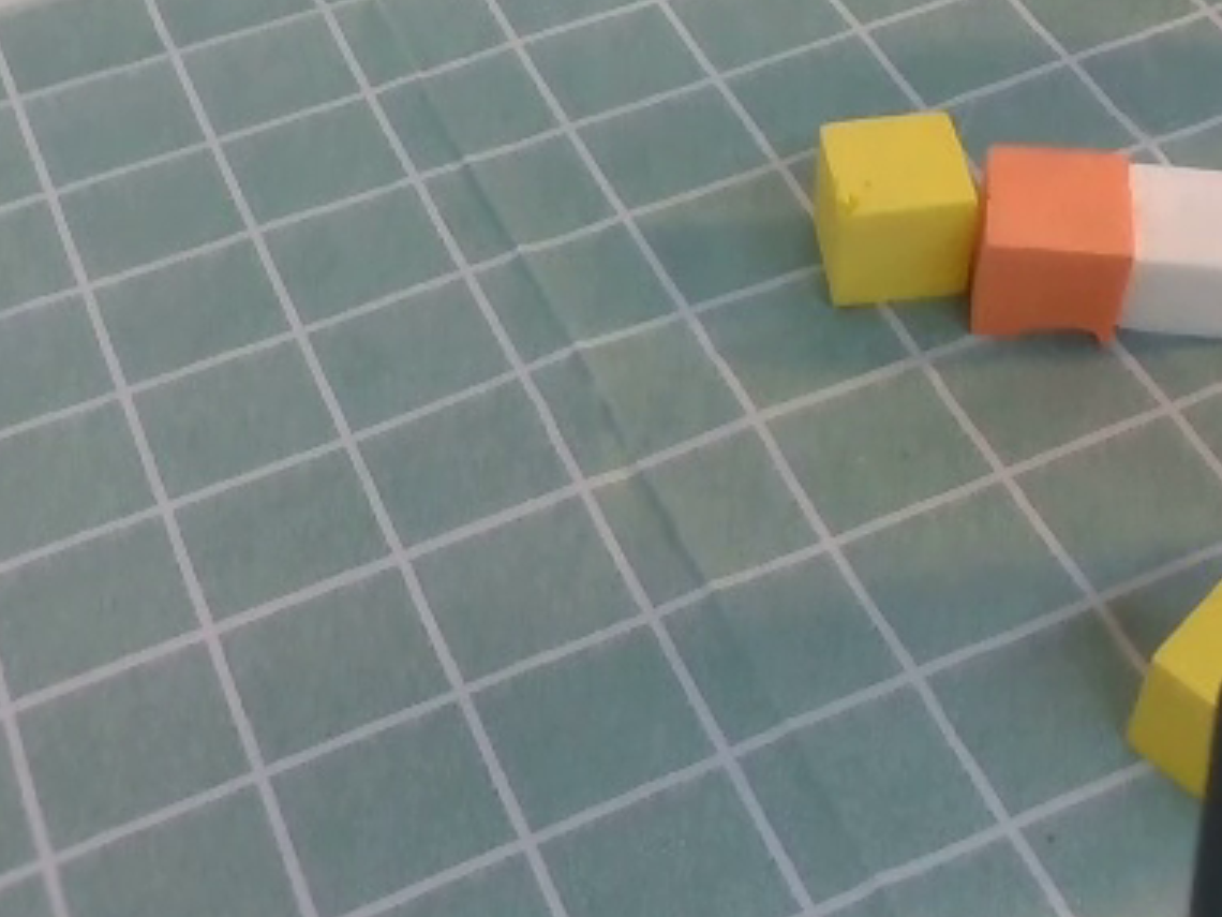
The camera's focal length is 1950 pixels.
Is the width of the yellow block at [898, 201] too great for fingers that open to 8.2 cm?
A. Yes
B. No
B. No
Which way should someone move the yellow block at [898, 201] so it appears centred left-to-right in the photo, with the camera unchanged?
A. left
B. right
A. left
